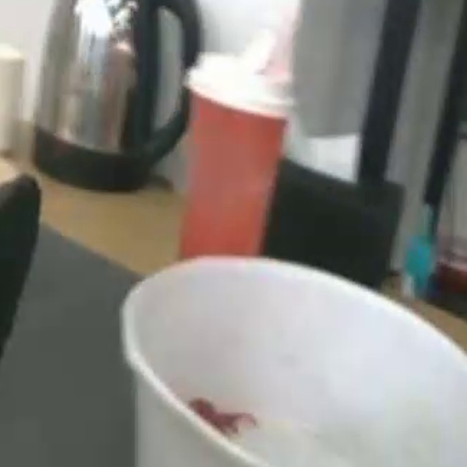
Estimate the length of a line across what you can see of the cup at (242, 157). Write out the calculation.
Real size ≈ 7.0 cm
Edges: (189, 155), (278, 159)
Apparent size = √((278 - 189)² + (159 - 155)²) = 89 px
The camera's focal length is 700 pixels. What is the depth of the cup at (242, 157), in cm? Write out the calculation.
Depth = focal length × real size / apparent size = 700 × 7.0 / 89 = 55.1 cm
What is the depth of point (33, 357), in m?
0.528
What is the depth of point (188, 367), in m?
0.486
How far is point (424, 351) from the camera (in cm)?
49.2
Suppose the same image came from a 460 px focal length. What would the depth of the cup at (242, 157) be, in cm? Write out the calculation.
Depth = focal length × real size / apparent size = 460 × 7.0 / 89 = 36.2 cm
